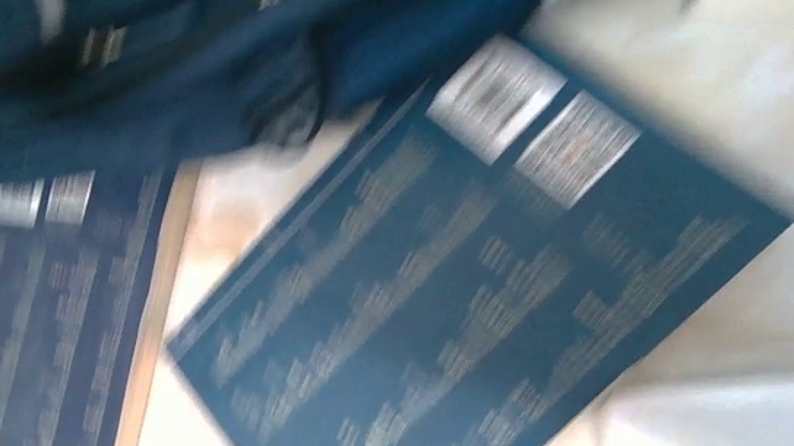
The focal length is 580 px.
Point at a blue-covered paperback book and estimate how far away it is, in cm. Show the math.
Location: (509, 236)
Opposite edges: (338, 157), (571, 417)
Apparent size = sqrt((571 - 338)^2 + (417 - 157)^2) = 349 px
Real size ≈ 12.6 cm
Depth = focal length * real size / apparent size = 580 * 12.6 / 349 = 20.9 cm
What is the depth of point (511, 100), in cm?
20.7
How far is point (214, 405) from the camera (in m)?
0.227
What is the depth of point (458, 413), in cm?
19.0
